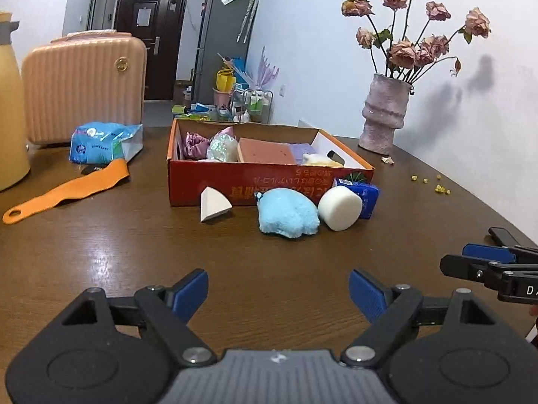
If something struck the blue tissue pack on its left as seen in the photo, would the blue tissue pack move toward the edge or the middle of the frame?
the edge
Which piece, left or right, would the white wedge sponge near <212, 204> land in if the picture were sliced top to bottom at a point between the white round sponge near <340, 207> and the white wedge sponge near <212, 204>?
left
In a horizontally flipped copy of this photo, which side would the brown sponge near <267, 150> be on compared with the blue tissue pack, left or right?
right
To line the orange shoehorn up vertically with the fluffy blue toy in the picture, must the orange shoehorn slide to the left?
no
